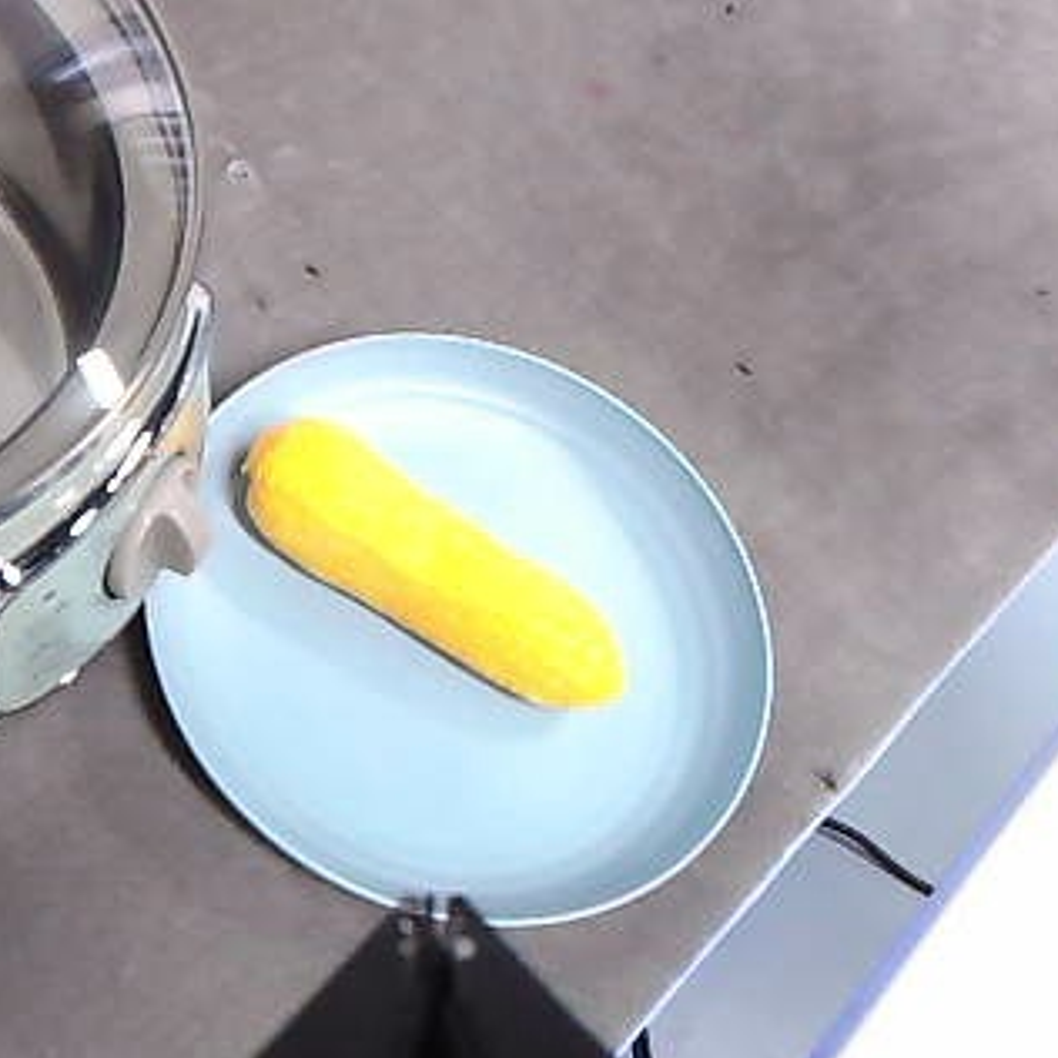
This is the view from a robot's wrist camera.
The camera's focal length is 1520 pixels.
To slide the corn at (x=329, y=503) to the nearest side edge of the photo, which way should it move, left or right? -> Left.
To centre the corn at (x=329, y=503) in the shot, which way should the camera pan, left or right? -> Left.
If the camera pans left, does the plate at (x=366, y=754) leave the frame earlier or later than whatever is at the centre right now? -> Later.
